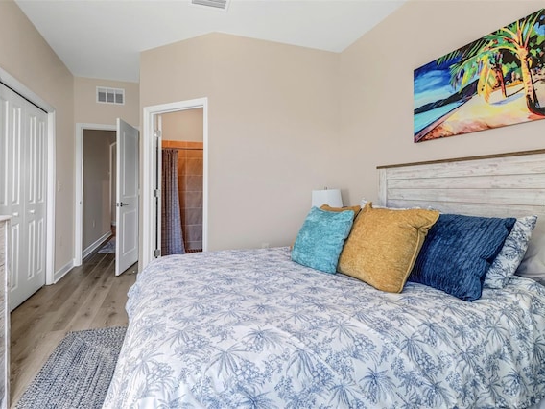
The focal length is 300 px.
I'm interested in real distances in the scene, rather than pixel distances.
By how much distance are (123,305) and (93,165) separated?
3.80 metres

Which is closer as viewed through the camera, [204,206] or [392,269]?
[392,269]

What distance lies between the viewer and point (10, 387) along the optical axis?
158 centimetres

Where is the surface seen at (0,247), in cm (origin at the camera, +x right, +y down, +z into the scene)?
(-129, 20, 139)

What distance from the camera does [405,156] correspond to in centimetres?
246

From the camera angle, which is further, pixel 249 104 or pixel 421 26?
pixel 249 104

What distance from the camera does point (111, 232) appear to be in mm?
6753

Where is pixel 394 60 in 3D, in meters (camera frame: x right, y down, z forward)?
(1.03, -1.21, 2.56)

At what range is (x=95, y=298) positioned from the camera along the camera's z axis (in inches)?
114

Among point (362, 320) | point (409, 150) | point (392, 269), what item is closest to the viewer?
point (362, 320)

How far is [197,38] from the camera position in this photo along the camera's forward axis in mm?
3010

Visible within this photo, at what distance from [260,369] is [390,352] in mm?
439

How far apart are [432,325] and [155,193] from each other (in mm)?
3021

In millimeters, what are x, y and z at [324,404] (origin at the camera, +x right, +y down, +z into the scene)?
(154, 590, 887)

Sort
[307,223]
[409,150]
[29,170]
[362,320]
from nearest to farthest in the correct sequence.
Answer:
1. [362,320]
2. [307,223]
3. [409,150]
4. [29,170]

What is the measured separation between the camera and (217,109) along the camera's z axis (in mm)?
2998

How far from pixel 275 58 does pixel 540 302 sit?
288 centimetres

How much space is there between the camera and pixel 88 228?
5055 mm

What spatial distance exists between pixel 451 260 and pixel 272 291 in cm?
85

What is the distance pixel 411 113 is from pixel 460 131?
1.56ft

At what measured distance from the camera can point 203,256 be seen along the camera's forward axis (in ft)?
6.63

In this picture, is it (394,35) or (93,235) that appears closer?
(394,35)

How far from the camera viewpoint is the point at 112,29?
2.81 metres
